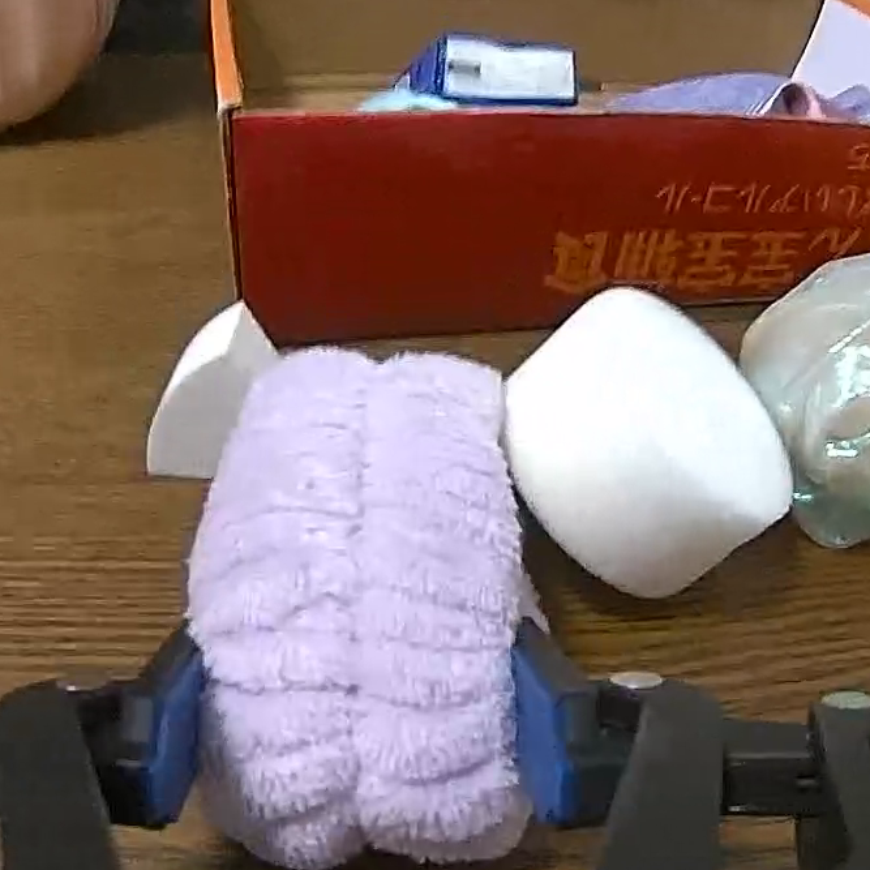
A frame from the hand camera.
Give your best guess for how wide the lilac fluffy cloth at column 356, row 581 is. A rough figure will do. About 0.05 metres.
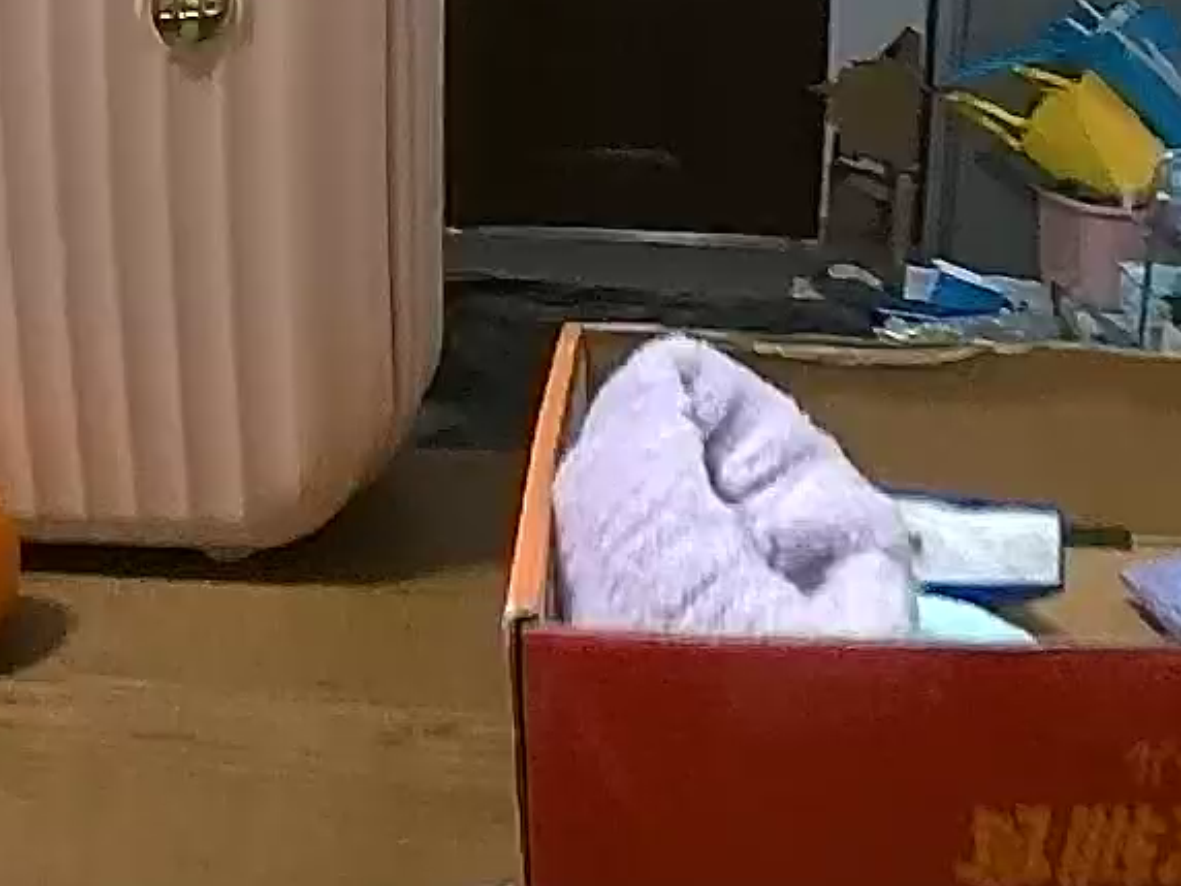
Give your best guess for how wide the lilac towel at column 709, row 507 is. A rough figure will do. About 0.07 metres.
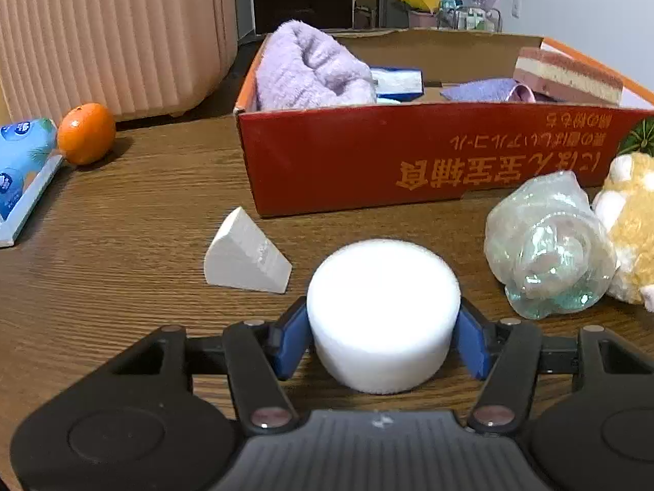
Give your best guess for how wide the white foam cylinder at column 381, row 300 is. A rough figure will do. About 0.05 metres.
